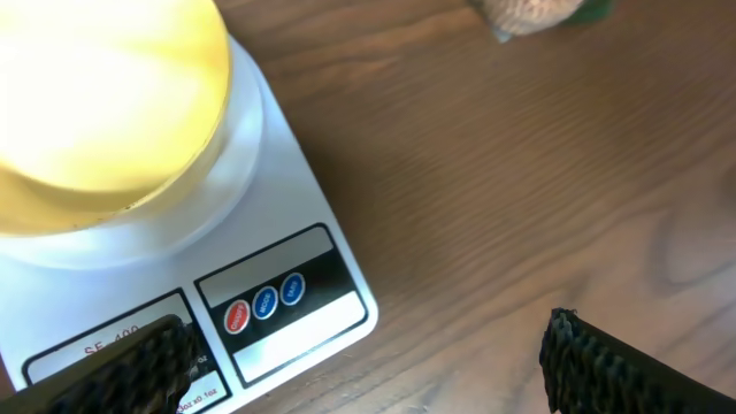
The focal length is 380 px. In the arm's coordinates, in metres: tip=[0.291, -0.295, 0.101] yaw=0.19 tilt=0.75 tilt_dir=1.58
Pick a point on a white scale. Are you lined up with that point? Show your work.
White scale: pixel (238, 263)
Going straight down, the gripper lands at: (334, 327)
Gap right in the picture: about -0.047 m
Gap up in the picture: about 0.028 m
Picture right, in the arm's axes = (cos(yaw), sin(yaw)) = (cos(0.19), sin(0.19)) = (0.982, 0.189)
Picture up, in the arm's axes = (-sin(yaw), cos(yaw)) = (-0.189, 0.982)
Move = gap right * picture right + gap up * picture up = -0.047 * (0.982, 0.189) + 0.028 * (-0.189, 0.982) = (-0.051, 0.019) m
Target = tip + move = (0.291, -0.295) + (-0.051, 0.019) = (0.240, -0.276) m
Length of the move = sqrt((-0.051)^2 + 0.019^2) = 0.054 m
Lined up (within 0.02 m)? 0.054 >= 0.02, so no
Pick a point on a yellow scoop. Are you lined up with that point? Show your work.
Yellow scoop: pixel (116, 64)
Going straight down, the gripper lands at: (334, 327)
Gap right in the picture: about -0.104 m
Gap up in the picture: about 0.110 m
Picture right, in the arm's axes = (cos(yaw), sin(yaw)) = (cos(0.19), sin(0.19)) = (0.982, 0.189)
Picture up, in the arm's axes = (-sin(yaw), cos(yaw)) = (-0.189, 0.982)
Move = gap right * picture right + gap up * picture up = -0.104 * (0.982, 0.189) + 0.110 * (-0.189, 0.982) = (-0.123, 0.088) m
Target = tip + move = (0.291, -0.295) + (-0.123, 0.088) = (0.168, -0.207) m
Length of the move = sqrt((-0.123)^2 + 0.088^2) = 0.151 m
Lined up (within 0.02 m)? 0.151 >= 0.02, so no
